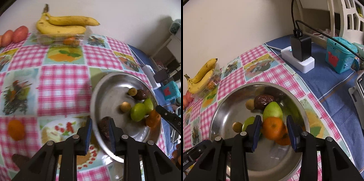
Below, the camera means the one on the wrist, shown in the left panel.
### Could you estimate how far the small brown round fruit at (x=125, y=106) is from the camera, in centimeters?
20 centimeters or so.

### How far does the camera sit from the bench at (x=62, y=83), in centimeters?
The camera is 18 centimeters from the bench at (x=62, y=83).

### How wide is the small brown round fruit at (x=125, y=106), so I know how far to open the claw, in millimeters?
Something like 28 millimeters.

